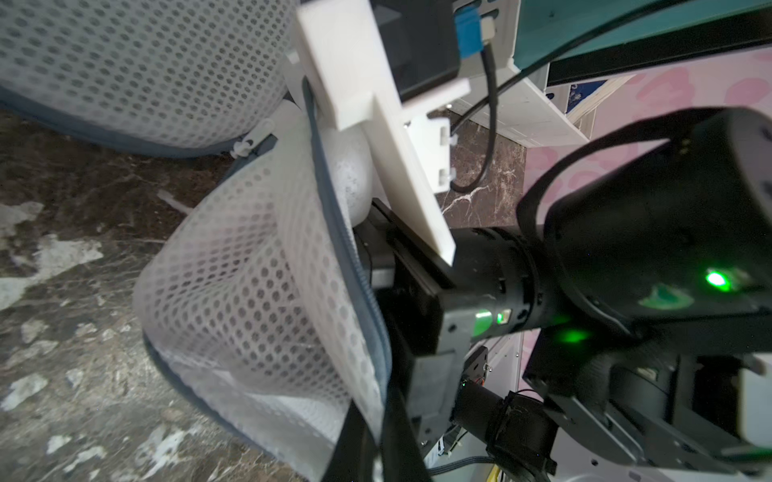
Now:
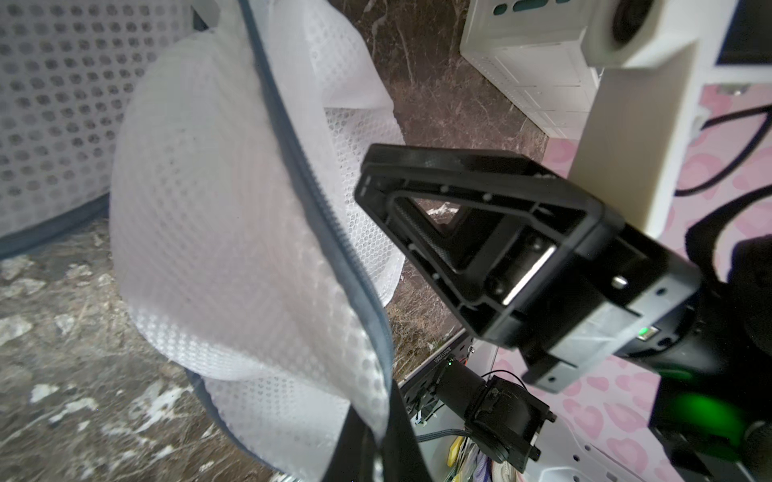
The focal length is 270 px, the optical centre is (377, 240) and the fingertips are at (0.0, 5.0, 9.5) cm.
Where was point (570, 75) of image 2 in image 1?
[515, 94]
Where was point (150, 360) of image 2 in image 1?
[153, 405]
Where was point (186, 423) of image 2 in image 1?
[191, 466]
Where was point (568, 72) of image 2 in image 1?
[511, 92]
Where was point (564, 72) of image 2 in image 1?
[508, 93]
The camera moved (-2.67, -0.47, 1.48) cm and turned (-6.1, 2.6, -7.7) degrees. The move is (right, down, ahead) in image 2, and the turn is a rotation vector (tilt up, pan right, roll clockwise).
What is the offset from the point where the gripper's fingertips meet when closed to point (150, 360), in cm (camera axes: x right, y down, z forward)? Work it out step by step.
Same point in image 1: (153, 405)
Lens distortion: small
Corrected for the turn = (153, 405) rotated by (6.1, -2.6, 7.7) degrees = (126, 342)
Disparity in x = 126 − 150 = -24 px
Pixels from centre = 126 − 377 = -251 px
Depth = (focal length × move right − pixels from centre × move ahead) / disparity = (270 × (-2.67) − (-251) × 1.48) / (-24) = (-720.9 − (-371.48)) / (-24) = -349.42 / (-24) = 14.6 cm
Right of the camera ≈ -12.2 cm
Down from the camera ≈ 6.1 cm
Offset = (right, down, depth) − fingertips = (-12.2, 6.1, 14.6) − (0.0, 5.0, 9.5) = (-12.2, 1.1, 5.1) cm
Between the fingers? no
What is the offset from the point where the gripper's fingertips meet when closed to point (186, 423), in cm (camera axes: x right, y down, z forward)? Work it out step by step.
Same point in image 1: (191, 466)
Lens distortion: small
Corrected for the turn = (191, 466) rotated by (6.1, -2.6, 7.7) degrees = (161, 402)
Disparity in x = 161 − 186 = -25 px
Pixels from centre = 161 − 377 = -216 px
Depth = (focal length × move right − pixels from centre × move ahead) / disparity = (270 × (-2.67) − (-216) × 1.48) / (-25) = (-720.9 − (-319.68)) / (-25) = -401.22 / (-25) = 16.0 cm
Right of the camera ≈ -11.3 cm
Down from the camera ≈ 10.2 cm
Offset = (right, down, depth) − fingertips = (-11.3, 10.2, 16.0) − (0.0, 5.0, 9.5) = (-11.3, 5.2, 6.5) cm
Between the fingers? no
